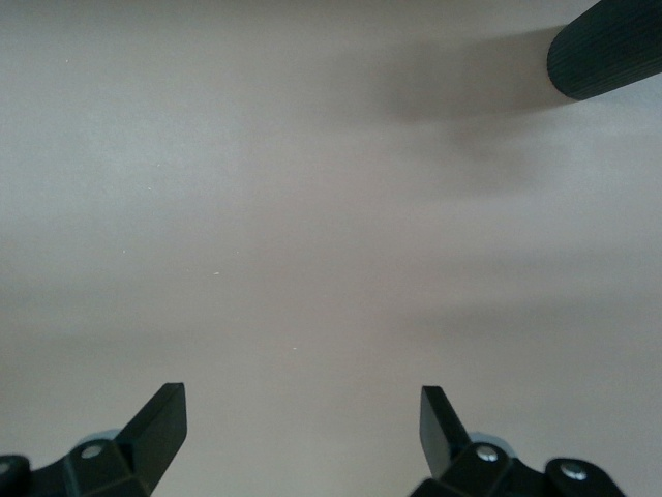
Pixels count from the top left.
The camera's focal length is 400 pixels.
the black cylinder at (610, 49) horizontal offset from tool tip ... right by 28.2 centimeters
Image-frame vertical shift to point the gripper at the black cylinder at (610, 49) ... up
the black cylinder at (610, 49) forward separation from the jaw tips along the gripper's axis ... 24.6 centimeters
